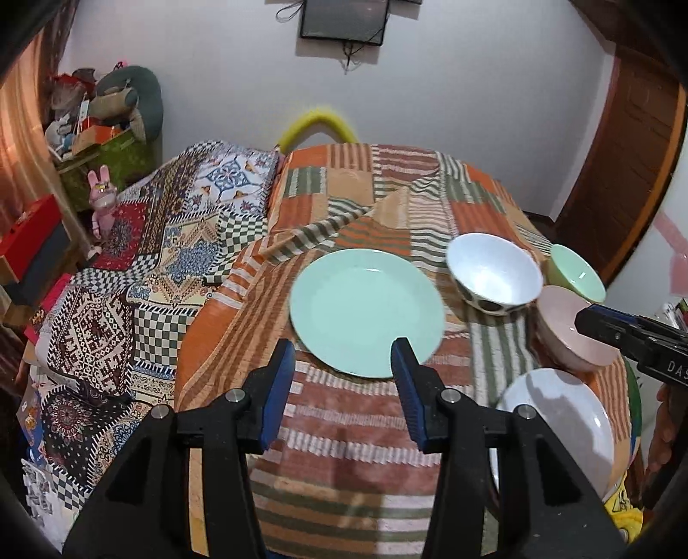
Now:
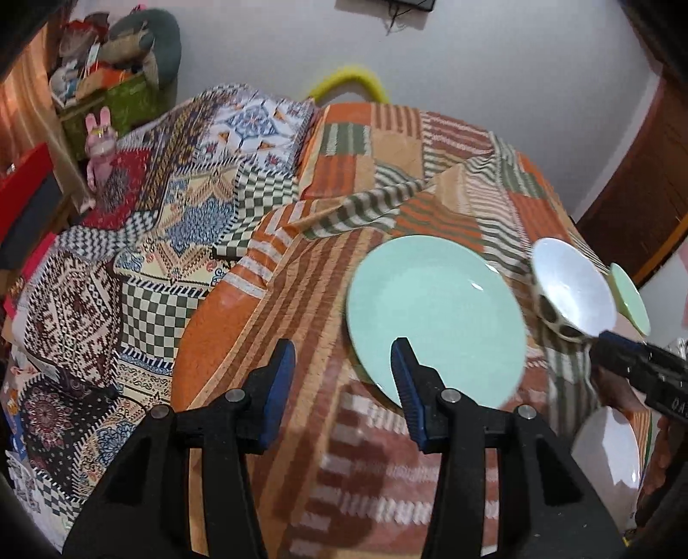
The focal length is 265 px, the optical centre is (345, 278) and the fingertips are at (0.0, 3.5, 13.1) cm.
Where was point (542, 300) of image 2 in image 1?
[457, 284]
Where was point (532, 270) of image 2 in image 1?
[446, 262]
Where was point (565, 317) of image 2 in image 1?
[479, 295]
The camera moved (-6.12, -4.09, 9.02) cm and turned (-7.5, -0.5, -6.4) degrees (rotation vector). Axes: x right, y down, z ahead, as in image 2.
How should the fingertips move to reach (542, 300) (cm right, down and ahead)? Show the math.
Match in image 1: (457, 284)
Lens distortion: too large to triangulate
Depth ≈ 21.7 cm
Right of the camera ≈ 20.3 cm
Down from the camera ≈ 2.3 cm
From the fingertips = (right, down, depth) − fingertips = (20.3, 2.3, 21.7) − (0.0, 3.5, 13.1) = (20.3, -1.2, 8.6) cm
Would closing now pinch that exact spot? no
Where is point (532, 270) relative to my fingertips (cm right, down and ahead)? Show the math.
Match in image 1: (446, 262)
Lens distortion: too large to triangulate
Depth ≈ 23.3 cm
Right of the camera ≈ 20.2 cm
Down from the camera ≈ -0.8 cm
From the fingertips = (right, down, depth) − fingertips = (20.2, -0.8, 23.3) − (0.0, 3.5, 13.1) = (20.2, -4.3, 10.2) cm
Would closing now pinch that exact spot? no
